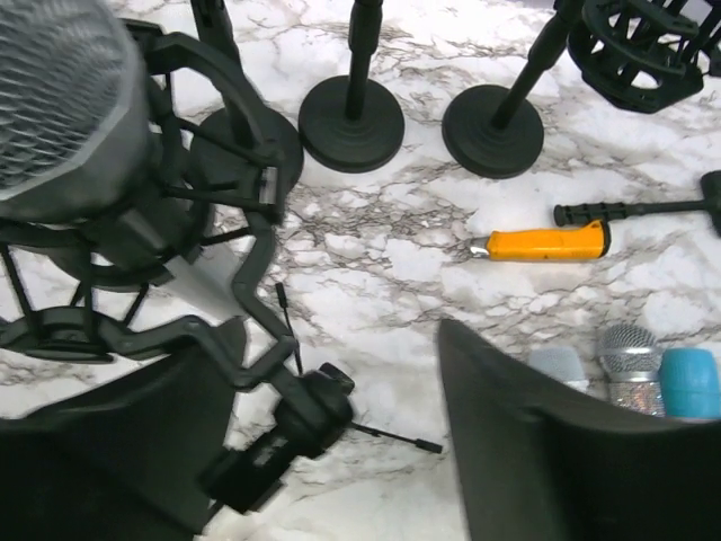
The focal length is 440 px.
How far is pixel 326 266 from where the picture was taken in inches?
16.35

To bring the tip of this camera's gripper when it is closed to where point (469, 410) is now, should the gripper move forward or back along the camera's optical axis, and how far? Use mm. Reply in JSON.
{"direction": "back", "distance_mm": 42}

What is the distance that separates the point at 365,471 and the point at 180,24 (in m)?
0.493

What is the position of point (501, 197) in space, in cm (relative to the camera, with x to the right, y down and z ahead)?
(14.3, -8.1, 45.6)

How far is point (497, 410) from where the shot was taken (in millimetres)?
86

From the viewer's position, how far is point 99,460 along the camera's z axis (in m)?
0.064

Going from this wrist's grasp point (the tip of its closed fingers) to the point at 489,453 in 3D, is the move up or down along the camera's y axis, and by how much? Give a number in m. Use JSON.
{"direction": "down", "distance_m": 0.018}

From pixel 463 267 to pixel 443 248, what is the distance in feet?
0.089

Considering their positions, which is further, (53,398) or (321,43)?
(321,43)

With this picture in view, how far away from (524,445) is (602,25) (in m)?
0.296

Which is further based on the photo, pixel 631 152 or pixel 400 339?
pixel 631 152

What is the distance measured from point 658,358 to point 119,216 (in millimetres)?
425

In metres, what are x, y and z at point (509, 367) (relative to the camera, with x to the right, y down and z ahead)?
(0.033, 0.020, 0.098)

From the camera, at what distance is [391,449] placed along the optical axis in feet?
1.232

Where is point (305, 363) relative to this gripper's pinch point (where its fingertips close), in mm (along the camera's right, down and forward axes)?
(-44, 58, 239)

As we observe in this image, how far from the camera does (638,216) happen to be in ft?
1.535

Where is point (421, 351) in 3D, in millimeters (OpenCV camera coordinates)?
(53, 68, 402)

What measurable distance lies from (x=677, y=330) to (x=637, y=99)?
0.263 meters

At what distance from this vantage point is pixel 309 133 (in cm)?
43.7

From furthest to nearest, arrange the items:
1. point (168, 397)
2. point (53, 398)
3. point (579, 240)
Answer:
point (579, 240), point (53, 398), point (168, 397)

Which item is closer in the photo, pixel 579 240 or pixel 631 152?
pixel 579 240

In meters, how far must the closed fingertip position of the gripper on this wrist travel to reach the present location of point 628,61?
0.255

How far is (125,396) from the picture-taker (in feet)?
0.271

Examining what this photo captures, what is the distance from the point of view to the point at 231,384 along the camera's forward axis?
0.412 ft

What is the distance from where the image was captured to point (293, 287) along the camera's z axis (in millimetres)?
406

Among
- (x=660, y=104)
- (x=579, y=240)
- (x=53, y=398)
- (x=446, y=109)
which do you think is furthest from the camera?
(x=446, y=109)

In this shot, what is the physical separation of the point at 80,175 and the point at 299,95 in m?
0.422
